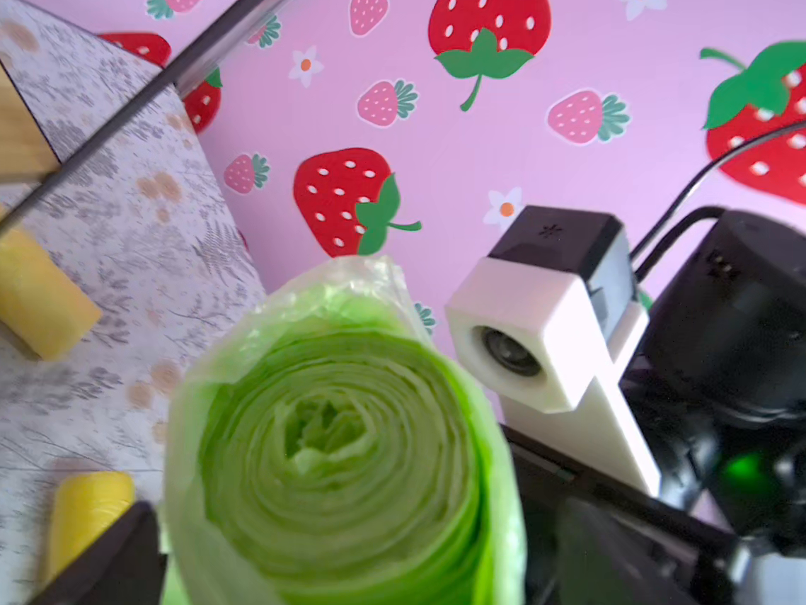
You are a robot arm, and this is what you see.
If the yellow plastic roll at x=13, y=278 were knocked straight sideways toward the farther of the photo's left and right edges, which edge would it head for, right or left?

Right

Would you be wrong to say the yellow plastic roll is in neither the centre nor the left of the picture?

Yes

